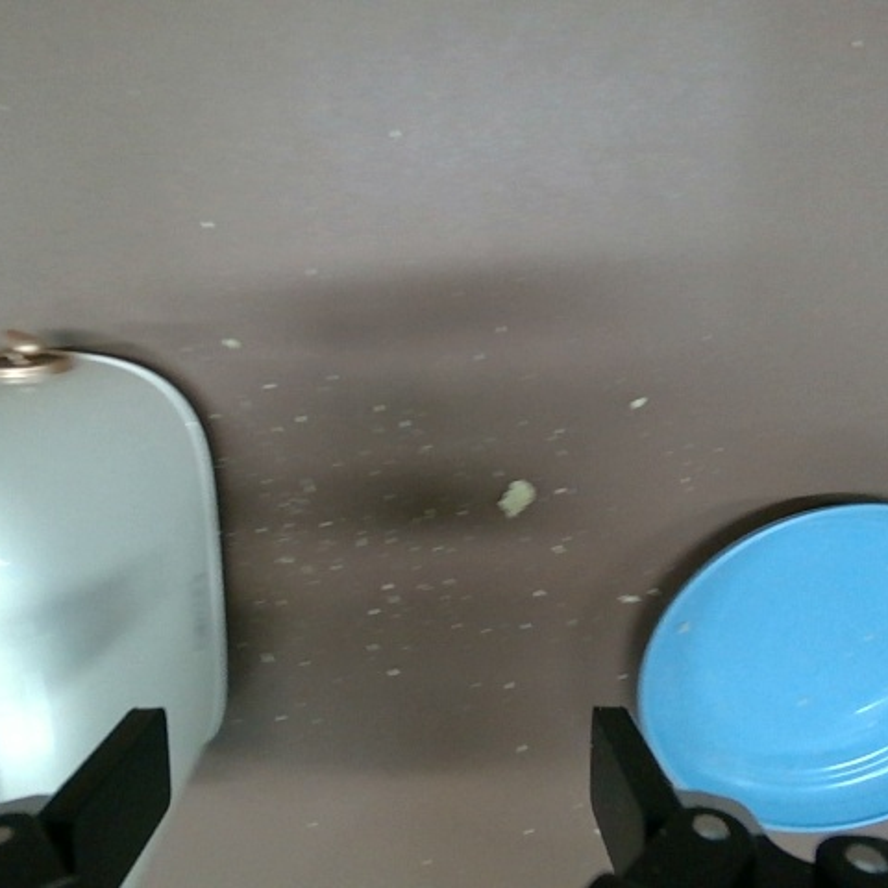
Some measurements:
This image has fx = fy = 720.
Input: If someone wants the gripper to touch the toaster at (28, 587), which way, left or right, should they move it in the camera's view?
Output: left
Input: To grab the toaster at (28, 587), should the operator jog the gripper to the left or right, as seen in the camera image?
Output: left
